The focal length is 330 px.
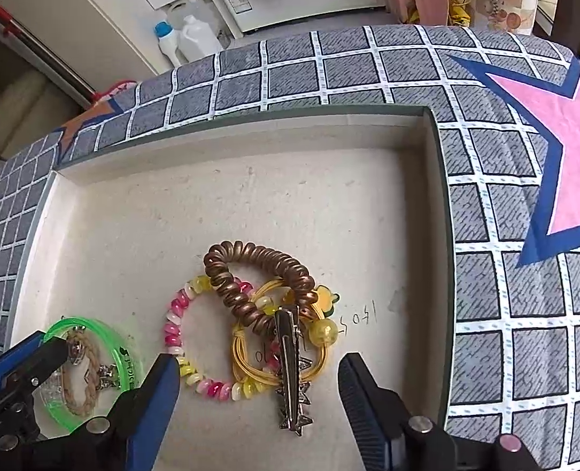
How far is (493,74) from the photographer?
18.2 centimetres

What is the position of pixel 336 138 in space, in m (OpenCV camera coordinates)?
(0.027, -0.055, 0.179)

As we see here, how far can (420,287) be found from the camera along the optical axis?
0.145m

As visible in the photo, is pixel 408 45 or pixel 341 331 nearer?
pixel 341 331

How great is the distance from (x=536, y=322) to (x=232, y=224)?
0.570ft

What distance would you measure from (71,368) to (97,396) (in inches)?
1.40

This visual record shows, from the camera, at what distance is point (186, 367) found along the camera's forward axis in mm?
155

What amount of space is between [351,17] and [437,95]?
115.4cm

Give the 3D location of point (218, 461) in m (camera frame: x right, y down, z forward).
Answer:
(-0.035, 0.115, 0.137)

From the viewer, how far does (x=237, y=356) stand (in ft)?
0.475

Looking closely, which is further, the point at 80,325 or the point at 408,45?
the point at 408,45

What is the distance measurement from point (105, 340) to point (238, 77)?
21.2 cm

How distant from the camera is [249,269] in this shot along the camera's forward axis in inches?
6.54

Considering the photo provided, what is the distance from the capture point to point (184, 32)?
96.4 centimetres

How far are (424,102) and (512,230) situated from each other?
9.6 cm

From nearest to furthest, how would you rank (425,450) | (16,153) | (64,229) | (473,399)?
(425,450) → (473,399) → (64,229) → (16,153)

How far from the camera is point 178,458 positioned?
0.467 ft

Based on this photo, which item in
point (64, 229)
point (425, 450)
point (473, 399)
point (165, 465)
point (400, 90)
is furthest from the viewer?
point (64, 229)

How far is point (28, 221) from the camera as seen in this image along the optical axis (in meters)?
0.273

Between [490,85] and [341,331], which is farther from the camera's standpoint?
[490,85]

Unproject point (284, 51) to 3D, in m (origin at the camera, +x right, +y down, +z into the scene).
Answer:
(-0.001, -0.149, 0.235)

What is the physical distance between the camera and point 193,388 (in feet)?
0.508

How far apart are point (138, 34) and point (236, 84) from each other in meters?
1.006
